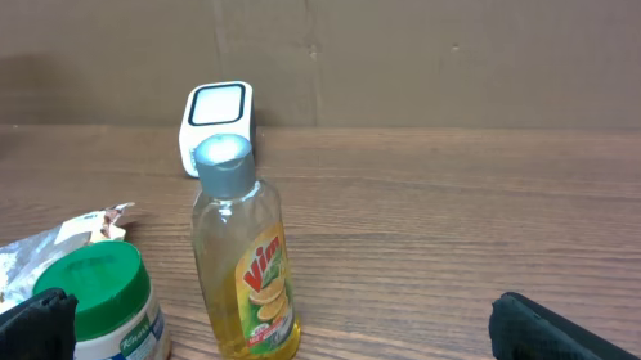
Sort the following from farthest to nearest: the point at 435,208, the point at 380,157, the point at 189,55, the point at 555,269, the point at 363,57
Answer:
the point at 189,55 → the point at 363,57 → the point at 380,157 → the point at 435,208 → the point at 555,269

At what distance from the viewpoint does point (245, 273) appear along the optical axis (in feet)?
0.764

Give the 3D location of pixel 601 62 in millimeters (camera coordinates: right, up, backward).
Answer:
(340, 143, -519)

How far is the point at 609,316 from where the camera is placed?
1.007 ft

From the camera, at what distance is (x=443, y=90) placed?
579 millimetres

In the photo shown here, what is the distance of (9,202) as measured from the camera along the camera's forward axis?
50.9 centimetres

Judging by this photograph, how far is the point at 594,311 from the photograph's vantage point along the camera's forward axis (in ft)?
1.024

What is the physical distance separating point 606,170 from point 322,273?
1.128 ft

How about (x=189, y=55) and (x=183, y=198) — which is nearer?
(x=183, y=198)

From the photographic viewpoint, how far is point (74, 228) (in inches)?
14.90

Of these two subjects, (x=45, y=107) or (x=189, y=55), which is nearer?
(x=189, y=55)

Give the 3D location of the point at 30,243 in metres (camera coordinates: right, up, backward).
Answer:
(-0.270, -0.060, -0.371)

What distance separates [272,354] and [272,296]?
47 mm

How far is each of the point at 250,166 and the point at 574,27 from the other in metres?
0.477

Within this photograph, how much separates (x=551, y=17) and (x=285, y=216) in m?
0.396

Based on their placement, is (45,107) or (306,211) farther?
(45,107)

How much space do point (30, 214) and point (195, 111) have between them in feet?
0.767

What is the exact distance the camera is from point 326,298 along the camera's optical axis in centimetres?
33.7

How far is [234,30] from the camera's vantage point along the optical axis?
1.968ft

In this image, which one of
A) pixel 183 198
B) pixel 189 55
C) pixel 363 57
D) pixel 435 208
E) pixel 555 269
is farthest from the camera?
pixel 189 55

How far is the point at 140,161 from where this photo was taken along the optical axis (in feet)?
1.930

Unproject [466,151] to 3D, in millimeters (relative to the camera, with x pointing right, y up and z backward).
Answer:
(184, 37, -541)
